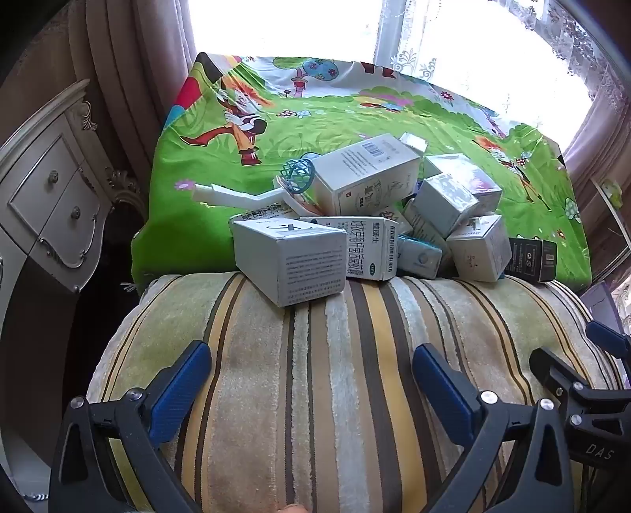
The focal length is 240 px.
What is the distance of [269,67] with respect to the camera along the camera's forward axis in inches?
17.65

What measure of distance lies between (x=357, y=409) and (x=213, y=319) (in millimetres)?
88

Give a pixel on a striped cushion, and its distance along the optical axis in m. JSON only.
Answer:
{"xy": [316, 355], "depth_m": 0.105}

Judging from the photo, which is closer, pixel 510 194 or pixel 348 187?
pixel 348 187

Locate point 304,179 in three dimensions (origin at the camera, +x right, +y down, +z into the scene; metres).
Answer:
(-0.006, -0.079, 0.196)

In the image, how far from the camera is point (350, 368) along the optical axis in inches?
3.88

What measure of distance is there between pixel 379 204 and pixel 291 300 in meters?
0.147

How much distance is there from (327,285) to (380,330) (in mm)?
37

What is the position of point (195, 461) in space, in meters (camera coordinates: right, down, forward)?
(-0.045, 0.073, 0.065)

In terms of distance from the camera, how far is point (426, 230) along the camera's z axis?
20.7 cm

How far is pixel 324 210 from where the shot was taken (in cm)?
20.9

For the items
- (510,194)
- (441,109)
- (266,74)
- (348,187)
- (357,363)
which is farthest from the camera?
(441,109)

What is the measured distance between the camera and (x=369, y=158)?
0.196 meters

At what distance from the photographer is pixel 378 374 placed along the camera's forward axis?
9.6 centimetres

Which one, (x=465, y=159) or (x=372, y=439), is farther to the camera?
(x=465, y=159)

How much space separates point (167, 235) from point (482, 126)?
2.604ft

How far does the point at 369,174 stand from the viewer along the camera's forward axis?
7.34 inches

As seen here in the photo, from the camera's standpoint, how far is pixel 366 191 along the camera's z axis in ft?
0.646
